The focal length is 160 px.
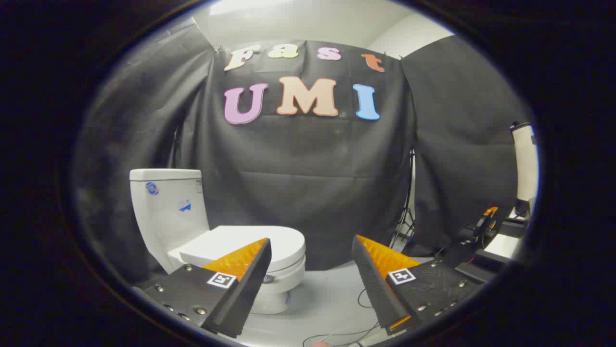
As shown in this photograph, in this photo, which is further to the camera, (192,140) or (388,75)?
(388,75)

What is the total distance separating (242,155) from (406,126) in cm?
109.3

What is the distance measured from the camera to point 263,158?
85.0cm

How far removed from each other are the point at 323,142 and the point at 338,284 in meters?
0.962

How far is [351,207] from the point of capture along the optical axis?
88.9 centimetres

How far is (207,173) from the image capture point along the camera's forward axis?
32.81 inches

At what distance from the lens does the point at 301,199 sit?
2.849 feet

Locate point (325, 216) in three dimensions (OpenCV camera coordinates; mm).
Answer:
(75, 239, 880)

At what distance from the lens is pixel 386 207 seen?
36.95 inches

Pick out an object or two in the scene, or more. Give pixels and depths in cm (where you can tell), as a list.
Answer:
- light stand (406,212): 102.5 cm
- bowl (283,282)
- white cylinder (525,163)

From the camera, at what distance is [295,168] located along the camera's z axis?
862 mm

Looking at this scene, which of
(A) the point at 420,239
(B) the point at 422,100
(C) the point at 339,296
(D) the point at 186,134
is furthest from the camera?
(A) the point at 420,239

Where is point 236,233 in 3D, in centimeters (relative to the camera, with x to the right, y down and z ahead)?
(-27.0, 21.8, 48.5)

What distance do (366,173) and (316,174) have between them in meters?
0.288

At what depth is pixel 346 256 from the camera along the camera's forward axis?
95.0 centimetres

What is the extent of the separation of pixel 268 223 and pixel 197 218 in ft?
1.412

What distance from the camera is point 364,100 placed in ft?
2.825

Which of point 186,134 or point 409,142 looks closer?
point 186,134
